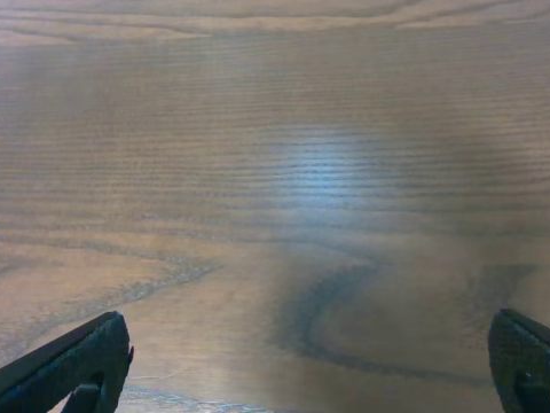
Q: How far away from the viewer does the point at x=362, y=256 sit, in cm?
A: 18.7
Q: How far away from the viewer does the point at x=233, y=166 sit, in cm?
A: 22.4
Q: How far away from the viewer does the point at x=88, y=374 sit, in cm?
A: 8.4
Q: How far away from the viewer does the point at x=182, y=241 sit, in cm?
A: 20.5
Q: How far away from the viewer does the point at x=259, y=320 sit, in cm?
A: 18.0
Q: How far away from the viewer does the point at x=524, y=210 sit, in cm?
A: 18.6
